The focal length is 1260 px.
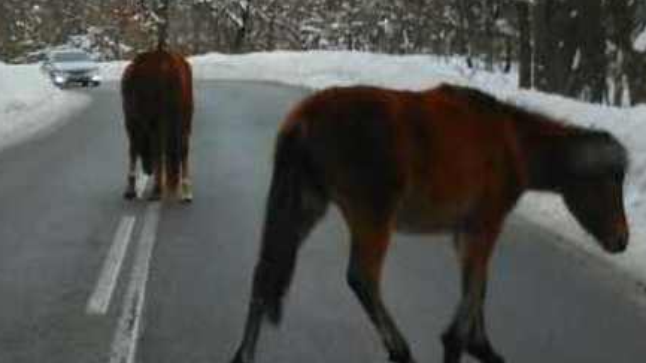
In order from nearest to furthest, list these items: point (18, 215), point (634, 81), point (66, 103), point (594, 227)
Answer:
point (594, 227) < point (18, 215) < point (634, 81) < point (66, 103)

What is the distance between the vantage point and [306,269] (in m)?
9.16

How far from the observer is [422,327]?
7325mm

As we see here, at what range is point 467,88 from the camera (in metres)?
6.30

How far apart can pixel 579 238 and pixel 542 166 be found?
480 centimetres

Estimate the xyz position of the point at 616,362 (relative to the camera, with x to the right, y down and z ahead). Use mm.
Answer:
(1518, 935, 6460)

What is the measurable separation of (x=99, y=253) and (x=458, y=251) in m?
4.40

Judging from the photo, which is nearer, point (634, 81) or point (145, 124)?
point (145, 124)

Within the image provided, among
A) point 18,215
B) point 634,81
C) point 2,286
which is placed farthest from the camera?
point 634,81

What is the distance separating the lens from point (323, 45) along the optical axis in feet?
244

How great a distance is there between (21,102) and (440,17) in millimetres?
22696

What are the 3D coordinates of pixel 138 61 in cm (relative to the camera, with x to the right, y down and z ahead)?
(-202, -131, 1401)

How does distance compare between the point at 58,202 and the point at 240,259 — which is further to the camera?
the point at 58,202

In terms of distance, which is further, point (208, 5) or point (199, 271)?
point (208, 5)

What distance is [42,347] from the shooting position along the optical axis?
22.7 ft

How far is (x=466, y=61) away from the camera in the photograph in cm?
4119

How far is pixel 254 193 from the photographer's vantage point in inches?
538

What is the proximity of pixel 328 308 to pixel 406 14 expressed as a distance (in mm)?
51184

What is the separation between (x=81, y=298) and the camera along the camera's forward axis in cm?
826

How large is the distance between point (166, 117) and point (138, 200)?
93 cm

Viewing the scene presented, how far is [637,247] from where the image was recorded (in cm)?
1009

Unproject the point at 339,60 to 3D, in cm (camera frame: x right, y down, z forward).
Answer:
(62, -456, 4753)

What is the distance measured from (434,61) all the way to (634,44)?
18.5 meters
